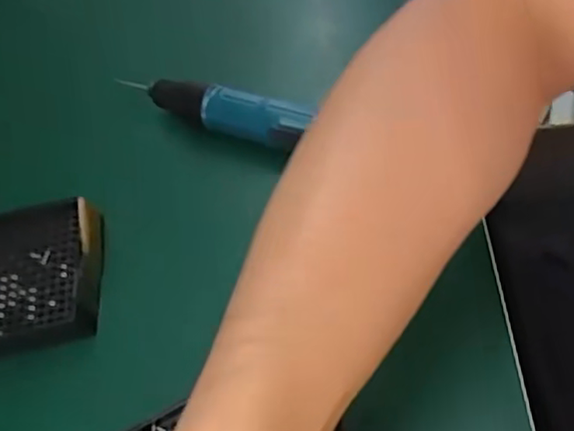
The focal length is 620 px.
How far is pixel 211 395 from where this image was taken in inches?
8.30

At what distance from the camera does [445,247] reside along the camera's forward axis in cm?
25.6

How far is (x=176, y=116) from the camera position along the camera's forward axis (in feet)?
1.56

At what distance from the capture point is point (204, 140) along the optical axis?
1.549ft

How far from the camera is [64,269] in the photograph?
1.384ft

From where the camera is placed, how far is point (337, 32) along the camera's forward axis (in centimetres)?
52.5

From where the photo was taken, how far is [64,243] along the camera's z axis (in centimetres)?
43.0

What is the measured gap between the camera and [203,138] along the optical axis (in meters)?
0.47

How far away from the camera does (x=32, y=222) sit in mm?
443
